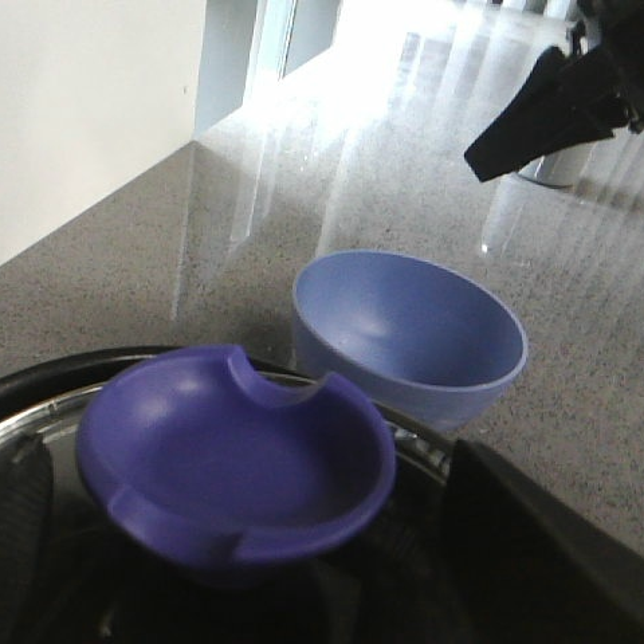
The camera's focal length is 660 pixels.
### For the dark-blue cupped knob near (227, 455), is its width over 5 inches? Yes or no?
no

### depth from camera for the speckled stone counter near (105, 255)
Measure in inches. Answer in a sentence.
The scene depth at the speckled stone counter near (105, 255) is 20.9 inches.

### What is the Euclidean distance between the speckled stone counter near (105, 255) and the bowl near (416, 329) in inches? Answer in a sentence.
The distance from the speckled stone counter near (105, 255) to the bowl near (416, 329) is 9.8 inches.

